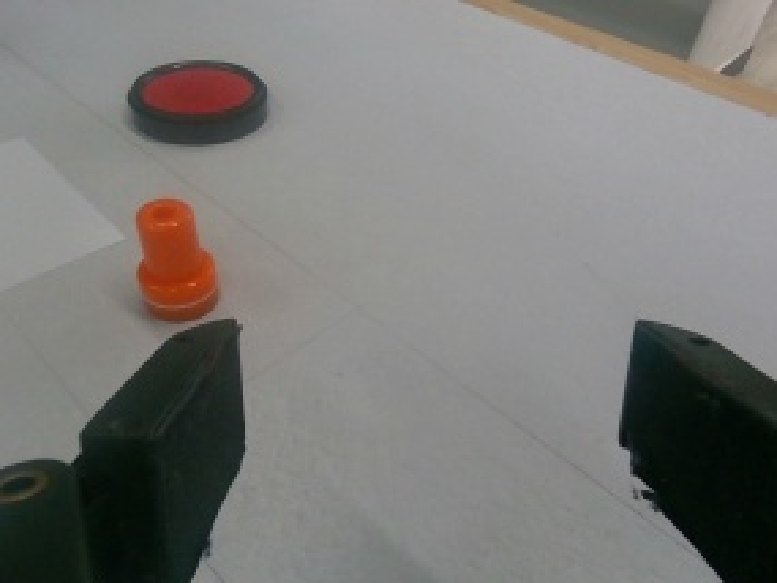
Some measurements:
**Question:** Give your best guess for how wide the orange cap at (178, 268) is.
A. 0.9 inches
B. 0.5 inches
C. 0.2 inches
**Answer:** A

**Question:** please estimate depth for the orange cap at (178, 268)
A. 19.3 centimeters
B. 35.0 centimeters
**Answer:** A

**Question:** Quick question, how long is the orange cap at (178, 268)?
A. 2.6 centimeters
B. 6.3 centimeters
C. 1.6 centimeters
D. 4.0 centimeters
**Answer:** D

